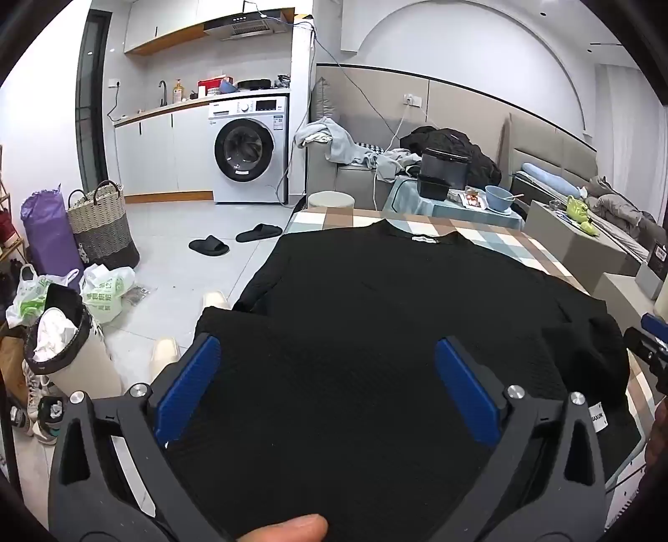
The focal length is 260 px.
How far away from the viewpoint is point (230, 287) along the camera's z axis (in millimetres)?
1193

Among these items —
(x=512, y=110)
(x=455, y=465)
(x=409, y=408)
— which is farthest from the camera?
(x=512, y=110)

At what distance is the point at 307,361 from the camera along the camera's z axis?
24.6cm

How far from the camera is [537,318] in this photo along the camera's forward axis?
0.31 m

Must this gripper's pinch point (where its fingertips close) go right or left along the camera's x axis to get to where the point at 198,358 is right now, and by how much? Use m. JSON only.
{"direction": "left", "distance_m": 0.055}

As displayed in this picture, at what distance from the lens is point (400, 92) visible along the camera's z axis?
2219 millimetres

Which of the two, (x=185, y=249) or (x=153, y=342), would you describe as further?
(x=185, y=249)

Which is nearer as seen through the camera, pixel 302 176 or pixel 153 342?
pixel 153 342

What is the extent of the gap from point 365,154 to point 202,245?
4.241 ft

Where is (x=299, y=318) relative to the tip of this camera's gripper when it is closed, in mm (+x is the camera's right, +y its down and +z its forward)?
(-32, 27, 174)

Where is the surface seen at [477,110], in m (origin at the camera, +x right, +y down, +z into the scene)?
(1.795, -1.847, 2.253)

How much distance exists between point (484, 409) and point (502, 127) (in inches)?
141.13

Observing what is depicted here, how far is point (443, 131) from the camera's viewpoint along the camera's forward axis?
1885 mm

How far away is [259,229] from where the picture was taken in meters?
1.67

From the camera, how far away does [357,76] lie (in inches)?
84.42

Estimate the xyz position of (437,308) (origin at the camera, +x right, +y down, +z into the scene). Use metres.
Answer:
(0.156, 0.058, 0.334)

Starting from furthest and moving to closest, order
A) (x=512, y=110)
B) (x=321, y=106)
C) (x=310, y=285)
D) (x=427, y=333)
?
1. (x=512, y=110)
2. (x=321, y=106)
3. (x=310, y=285)
4. (x=427, y=333)

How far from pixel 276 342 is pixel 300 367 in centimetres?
3.6

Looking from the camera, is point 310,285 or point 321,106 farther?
point 321,106

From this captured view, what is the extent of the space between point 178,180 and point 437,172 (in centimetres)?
225.0

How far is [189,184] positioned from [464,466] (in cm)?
264.9

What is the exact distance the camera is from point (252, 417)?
0.638 feet

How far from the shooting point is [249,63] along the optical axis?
205.7cm

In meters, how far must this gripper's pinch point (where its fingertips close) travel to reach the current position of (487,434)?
0.09

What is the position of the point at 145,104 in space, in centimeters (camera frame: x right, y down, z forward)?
(-222.7, -201.3, 213.7)

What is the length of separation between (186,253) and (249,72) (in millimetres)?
2116

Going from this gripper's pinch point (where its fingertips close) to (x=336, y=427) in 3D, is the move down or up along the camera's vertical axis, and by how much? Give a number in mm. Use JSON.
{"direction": "down", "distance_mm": 105}
